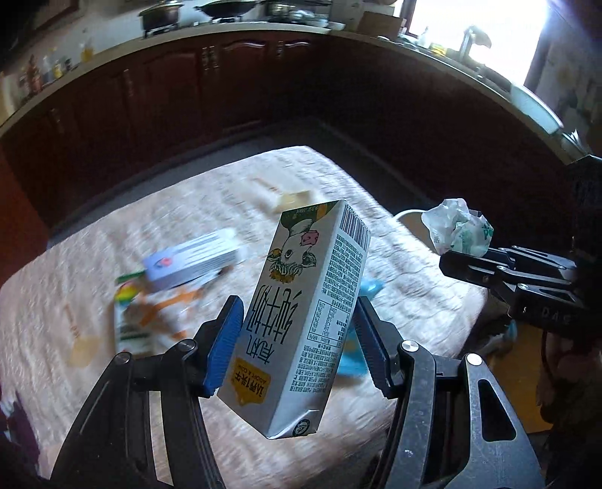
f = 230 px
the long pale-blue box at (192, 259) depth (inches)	9
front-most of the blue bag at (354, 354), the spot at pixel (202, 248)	blue bag at (354, 354)
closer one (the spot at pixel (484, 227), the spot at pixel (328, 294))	spot at pixel (328, 294)
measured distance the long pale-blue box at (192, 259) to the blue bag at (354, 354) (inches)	7
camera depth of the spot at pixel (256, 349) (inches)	4
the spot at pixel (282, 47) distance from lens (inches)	40
